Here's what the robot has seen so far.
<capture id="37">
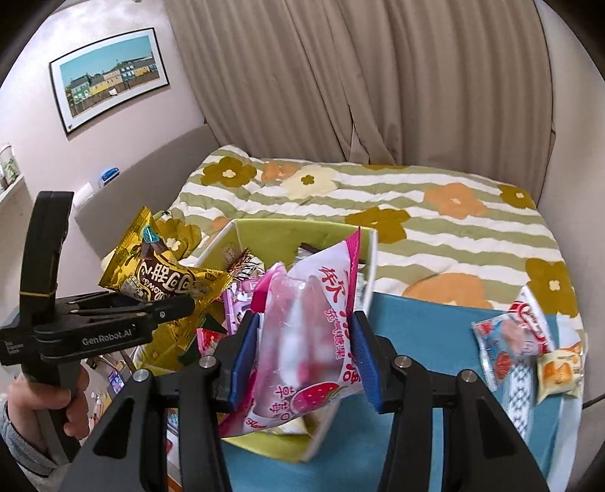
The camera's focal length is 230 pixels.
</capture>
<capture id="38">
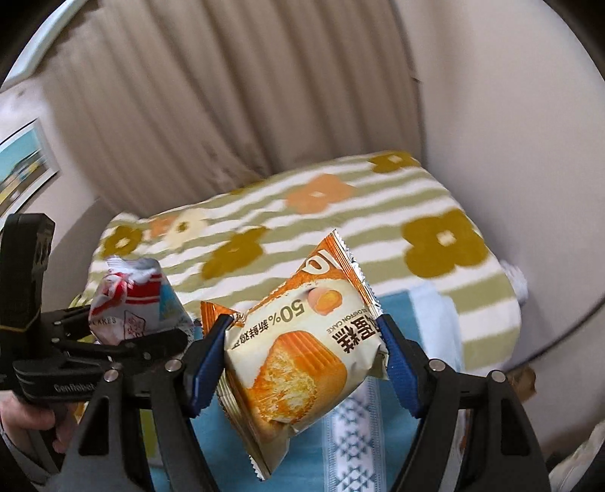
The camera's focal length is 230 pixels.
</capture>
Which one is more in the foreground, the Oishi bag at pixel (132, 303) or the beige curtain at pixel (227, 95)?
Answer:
The Oishi bag, I think.
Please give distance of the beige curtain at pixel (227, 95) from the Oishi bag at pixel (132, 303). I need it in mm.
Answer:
Straight line: 1195 mm.
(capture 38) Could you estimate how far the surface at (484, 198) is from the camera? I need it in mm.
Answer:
About 671 mm.
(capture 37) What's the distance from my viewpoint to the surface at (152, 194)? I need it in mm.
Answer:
Maybe 1044 mm.
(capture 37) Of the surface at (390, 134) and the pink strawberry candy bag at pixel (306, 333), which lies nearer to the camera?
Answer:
Closer: the pink strawberry candy bag at pixel (306, 333)
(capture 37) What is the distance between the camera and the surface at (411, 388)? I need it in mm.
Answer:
About 62 mm from the camera.
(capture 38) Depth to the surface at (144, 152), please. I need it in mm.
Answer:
The depth is 1073 mm.
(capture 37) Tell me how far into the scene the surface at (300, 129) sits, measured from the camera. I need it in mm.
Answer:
I'd estimate 1275 mm.
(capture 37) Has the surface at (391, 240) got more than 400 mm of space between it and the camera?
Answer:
Yes.
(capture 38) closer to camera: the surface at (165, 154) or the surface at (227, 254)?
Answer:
It's the surface at (227, 254).
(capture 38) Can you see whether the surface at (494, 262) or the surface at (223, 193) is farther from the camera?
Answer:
My answer is the surface at (223, 193).
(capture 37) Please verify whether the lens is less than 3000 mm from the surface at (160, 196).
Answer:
Yes.
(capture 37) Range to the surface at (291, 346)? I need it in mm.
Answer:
It's roughly 96 mm from the lens.
